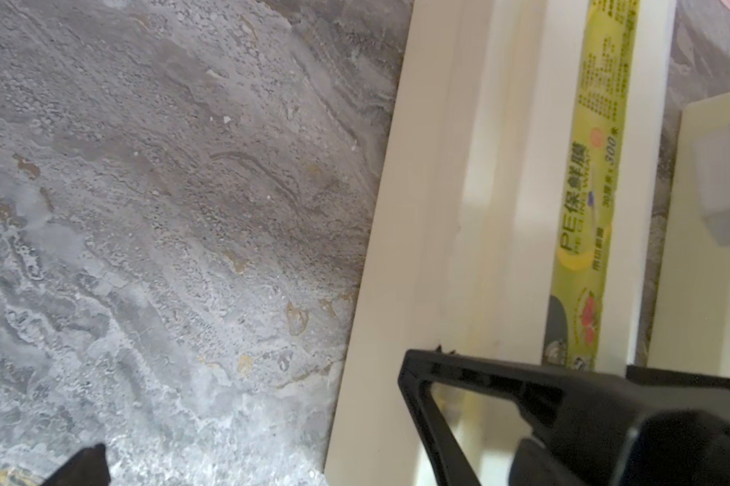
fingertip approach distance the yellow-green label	12cm
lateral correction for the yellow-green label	right
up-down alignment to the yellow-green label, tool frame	up 8cm
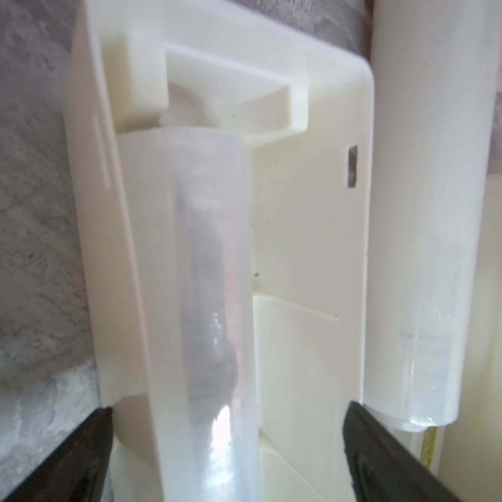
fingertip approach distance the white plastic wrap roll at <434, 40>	12cm
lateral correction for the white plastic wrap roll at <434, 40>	right
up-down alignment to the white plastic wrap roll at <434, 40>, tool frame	up 12cm
